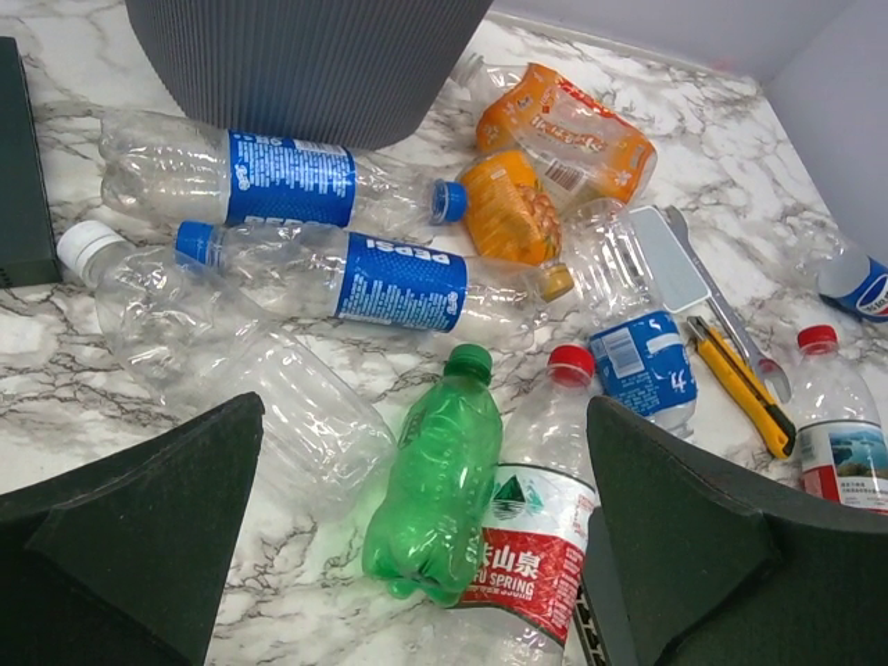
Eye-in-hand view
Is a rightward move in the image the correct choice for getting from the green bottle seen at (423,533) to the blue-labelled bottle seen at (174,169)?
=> no
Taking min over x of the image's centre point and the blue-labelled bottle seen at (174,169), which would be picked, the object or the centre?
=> the object
